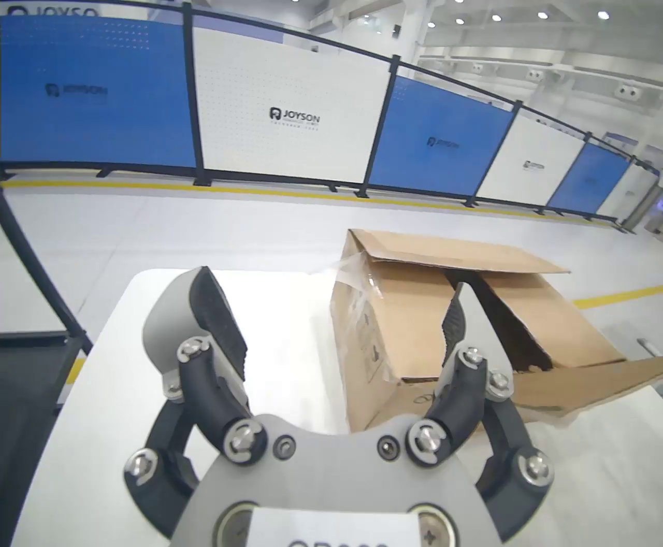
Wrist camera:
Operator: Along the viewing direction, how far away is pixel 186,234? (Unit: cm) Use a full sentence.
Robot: The depth at pixel 186,234 is 149 centimetres.
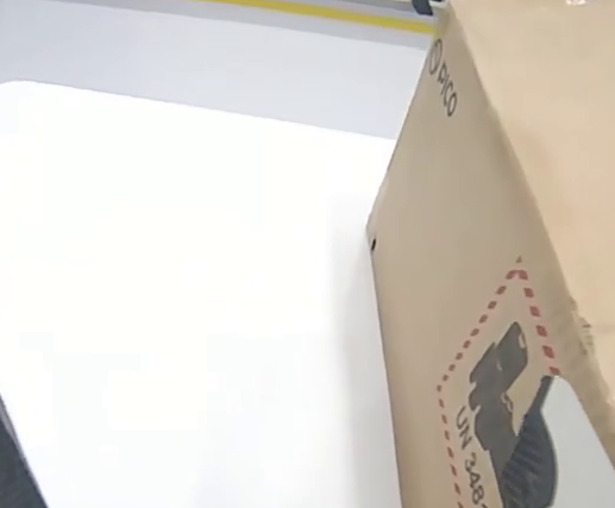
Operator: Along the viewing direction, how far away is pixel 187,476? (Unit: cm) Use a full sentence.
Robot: The depth at pixel 187,476 is 27 centimetres.
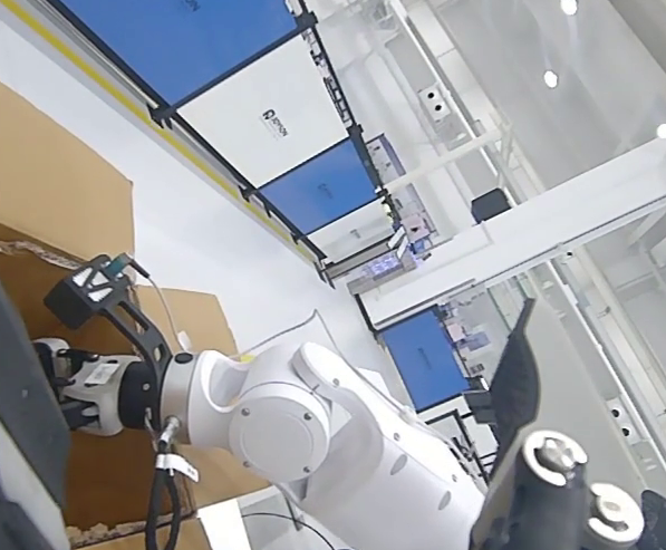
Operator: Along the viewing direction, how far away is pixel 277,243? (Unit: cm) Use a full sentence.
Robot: The depth at pixel 277,243 is 497 centimetres.
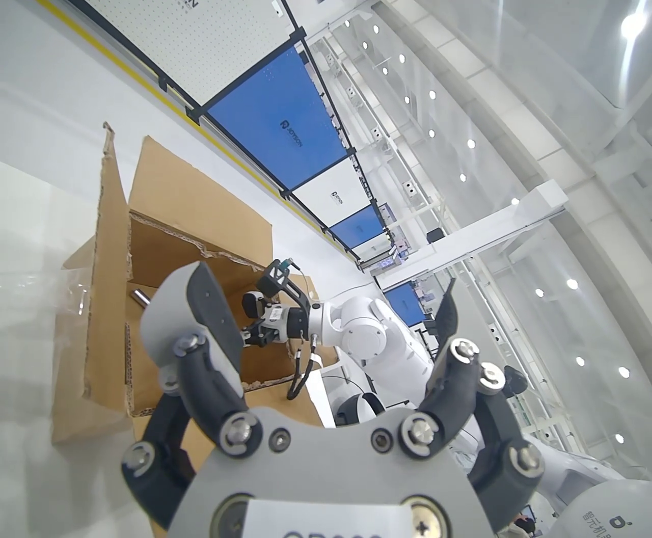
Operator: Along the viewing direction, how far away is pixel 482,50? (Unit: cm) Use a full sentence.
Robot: The depth at pixel 482,50 is 660 centimetres.
